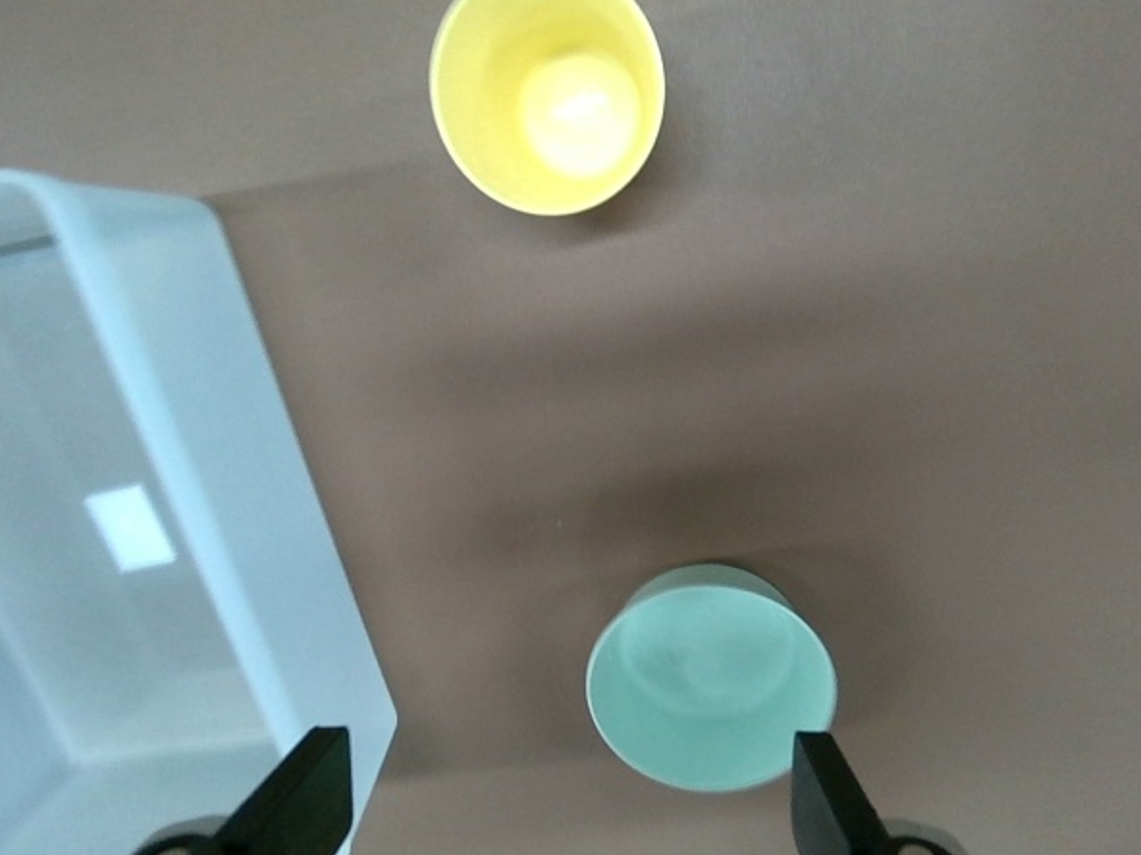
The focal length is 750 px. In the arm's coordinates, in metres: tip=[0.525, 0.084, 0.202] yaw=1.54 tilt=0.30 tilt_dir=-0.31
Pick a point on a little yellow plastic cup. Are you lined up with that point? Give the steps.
Little yellow plastic cup: pixel (546, 77)
Going straight down, the gripper lands at: (638, 426)
Offset right in the picture ≈ -0.036 m
Offset up in the picture ≈ 0.152 m
Picture right, in the arm's axes = (cos(yaw), sin(yaw)) = (cos(1.54), sin(1.54)) = (0.031, 1.000)
Picture up, in the arm's axes = (-sin(yaw), cos(yaw)) = (-1.000, 0.031)
Move = offset right × picture right + offset up × picture up = -0.036 × (0.031, 1.000) + 0.152 × (-1.000, 0.031) = (-0.153, -0.031) m
New position = tip + move = (0.525, 0.084) + (-0.153, -0.031) = (0.372, 0.053) m
Distance to move = √((-0.153)² + (-0.031)²) = 0.156 m
Lined up (within 0.02 m)? 0.156 ≥ 0.02, so no
